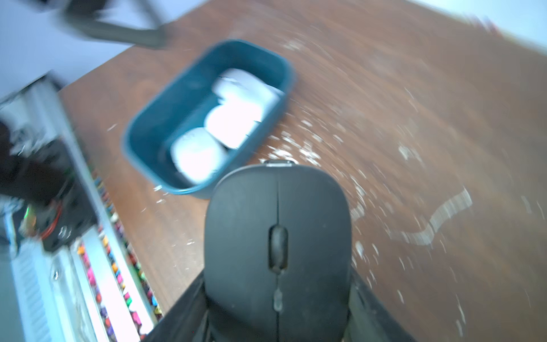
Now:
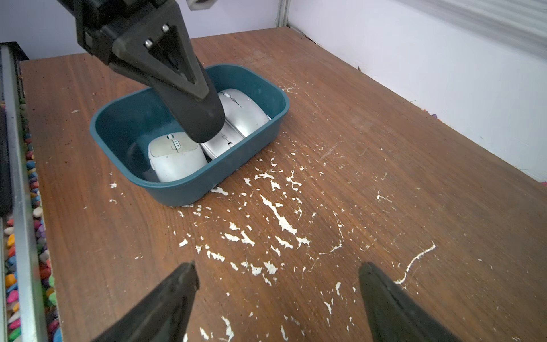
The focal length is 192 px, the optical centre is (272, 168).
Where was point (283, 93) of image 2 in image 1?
[283, 59]
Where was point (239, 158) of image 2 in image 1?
[254, 142]
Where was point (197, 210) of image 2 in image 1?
hidden
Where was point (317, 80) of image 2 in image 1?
[327, 20]
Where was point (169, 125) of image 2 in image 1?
[185, 123]
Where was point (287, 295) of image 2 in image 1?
hidden
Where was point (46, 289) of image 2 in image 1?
[138, 271]
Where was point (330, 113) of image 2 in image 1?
[344, 61]
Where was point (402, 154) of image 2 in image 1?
[434, 91]
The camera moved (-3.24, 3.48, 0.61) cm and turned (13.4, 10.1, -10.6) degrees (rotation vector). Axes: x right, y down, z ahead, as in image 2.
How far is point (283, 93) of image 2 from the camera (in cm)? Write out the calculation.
Same point in image 1: (283, 59)
Lens distortion: small, but non-square pixels can throw off triangulation
Depth ≈ 31.3 cm
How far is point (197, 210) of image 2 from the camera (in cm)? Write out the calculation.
Same point in image 1: hidden, so can't triangulate
Depth ≈ 24.7 cm
